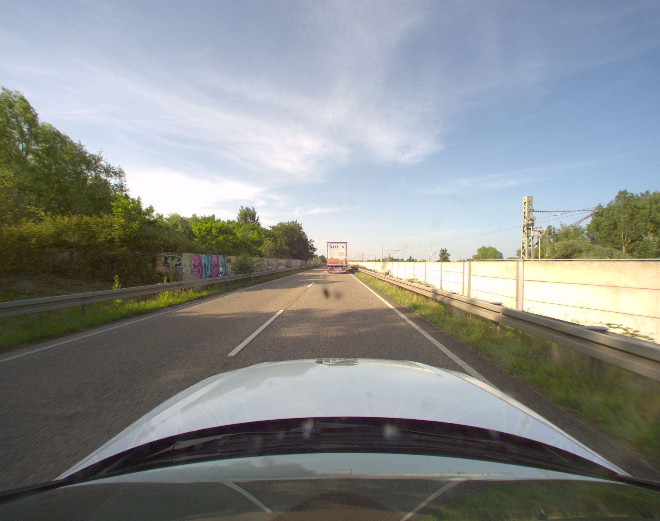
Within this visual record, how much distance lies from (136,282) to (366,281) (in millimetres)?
14022

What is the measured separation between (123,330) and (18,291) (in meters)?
5.80

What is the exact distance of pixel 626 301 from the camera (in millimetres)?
9727

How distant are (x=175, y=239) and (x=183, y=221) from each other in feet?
66.0

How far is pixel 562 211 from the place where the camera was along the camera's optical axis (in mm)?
15518

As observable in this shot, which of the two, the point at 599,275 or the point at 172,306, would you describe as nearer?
the point at 172,306

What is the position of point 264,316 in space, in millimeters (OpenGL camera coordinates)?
(-1887, -1576, -7377)

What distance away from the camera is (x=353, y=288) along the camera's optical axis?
14972 millimetres

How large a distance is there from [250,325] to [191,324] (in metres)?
1.56

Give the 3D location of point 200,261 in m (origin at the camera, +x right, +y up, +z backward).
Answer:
(-8.33, -0.04, -16.61)

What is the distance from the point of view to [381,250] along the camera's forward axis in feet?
221

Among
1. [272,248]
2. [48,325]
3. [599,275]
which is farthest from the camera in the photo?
[272,248]

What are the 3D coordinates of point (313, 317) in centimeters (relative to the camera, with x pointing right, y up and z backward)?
(-47, -158, -722)

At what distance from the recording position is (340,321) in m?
6.46

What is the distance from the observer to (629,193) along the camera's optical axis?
154 ft

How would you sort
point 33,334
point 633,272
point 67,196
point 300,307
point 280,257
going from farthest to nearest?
1. point 280,257
2. point 67,196
3. point 633,272
4. point 300,307
5. point 33,334

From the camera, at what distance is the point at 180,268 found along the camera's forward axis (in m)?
14.4

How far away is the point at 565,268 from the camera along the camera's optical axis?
38.0 ft

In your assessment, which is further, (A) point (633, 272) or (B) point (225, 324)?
(A) point (633, 272)

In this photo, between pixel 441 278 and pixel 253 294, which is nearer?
pixel 253 294

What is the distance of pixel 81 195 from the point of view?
14.9 meters

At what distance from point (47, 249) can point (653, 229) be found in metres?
77.1

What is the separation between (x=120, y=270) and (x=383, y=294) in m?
12.5
